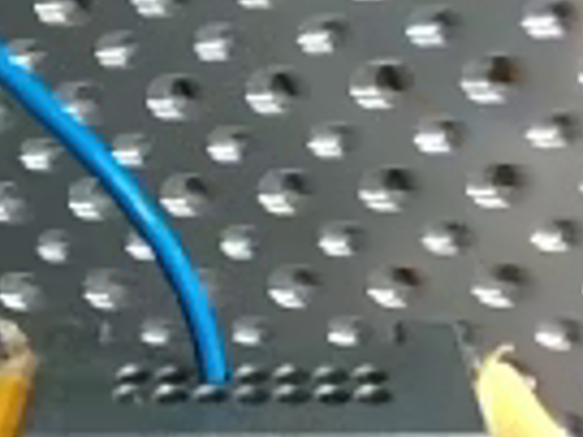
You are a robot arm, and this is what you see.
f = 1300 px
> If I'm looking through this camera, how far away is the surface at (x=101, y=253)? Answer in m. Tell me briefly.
I'd say 0.265 m.
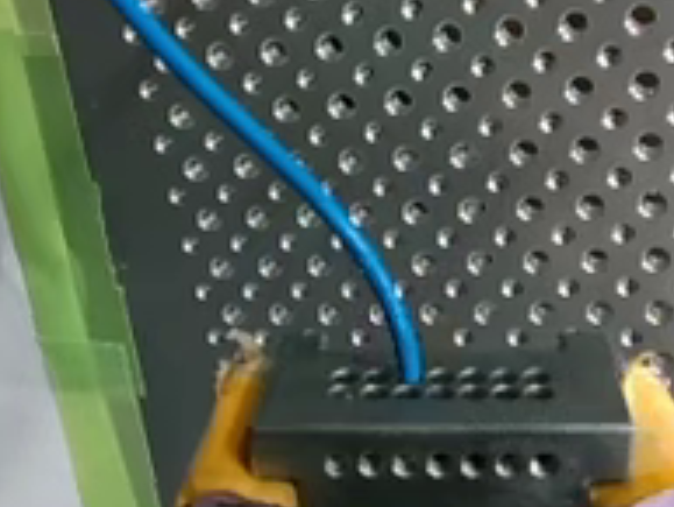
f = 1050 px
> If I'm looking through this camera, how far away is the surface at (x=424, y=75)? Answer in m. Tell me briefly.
I'd say 0.343 m.
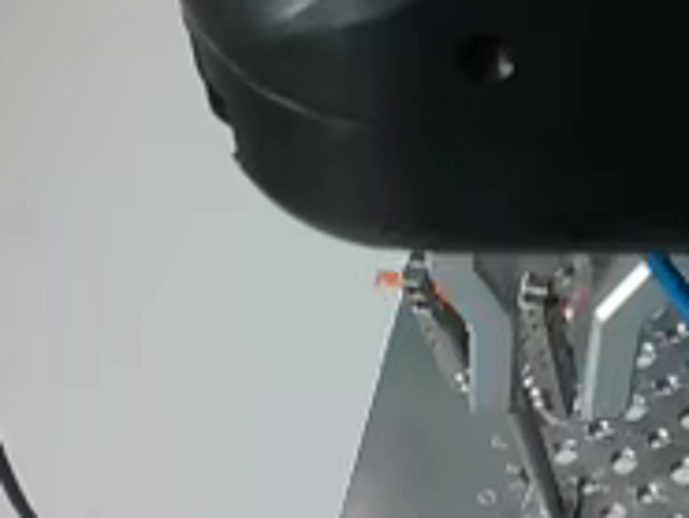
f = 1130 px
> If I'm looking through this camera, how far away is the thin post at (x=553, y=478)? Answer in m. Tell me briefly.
I'd say 0.337 m.
